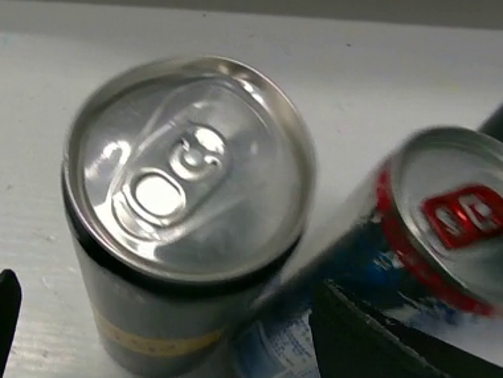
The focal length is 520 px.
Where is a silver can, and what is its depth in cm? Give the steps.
Position in the image: (189, 163)
Edge pixels: (76, 241), (312, 181)
Apparent size = √((312 − 76)² + (241 − 181)²) = 244 px
True size ≈ 5.2 cm
Depth = focal length × true size / apparent size = 520 × 5.2 / 244 = 11.1 cm
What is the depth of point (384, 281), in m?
0.132
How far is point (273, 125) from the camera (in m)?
0.113
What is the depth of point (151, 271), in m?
0.100
